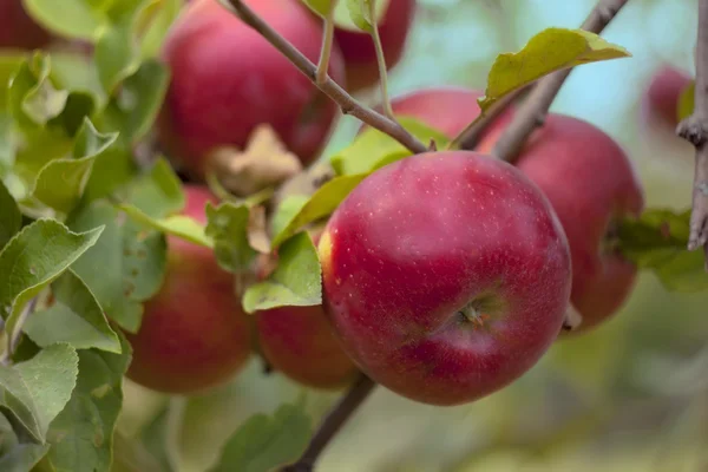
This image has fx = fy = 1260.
(1) What is the depth value of the ripe red apple in focus at pixel (446, 276)?
Solution: 14.4 inches
(2) I'm checking: the spot at (498, 287) further than 37 inches from the camera?
Solution: no
(3) Could you estimate how far the green leaf at pixel (545, 60) is from the camera?
Solution: 14.7 inches
